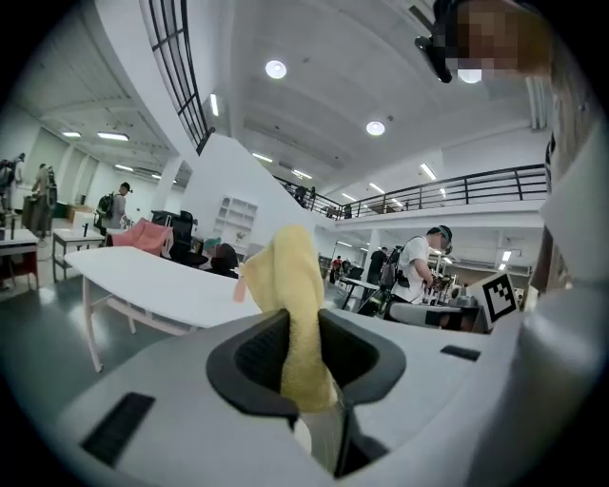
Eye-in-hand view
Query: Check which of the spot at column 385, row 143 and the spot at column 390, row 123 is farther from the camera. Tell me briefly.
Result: Farther: the spot at column 385, row 143
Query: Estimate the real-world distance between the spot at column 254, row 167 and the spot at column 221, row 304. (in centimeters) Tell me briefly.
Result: Around 401 cm, point to point.
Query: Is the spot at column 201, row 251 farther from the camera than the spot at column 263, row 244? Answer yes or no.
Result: No.
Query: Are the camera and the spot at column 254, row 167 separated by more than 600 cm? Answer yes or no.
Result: No.
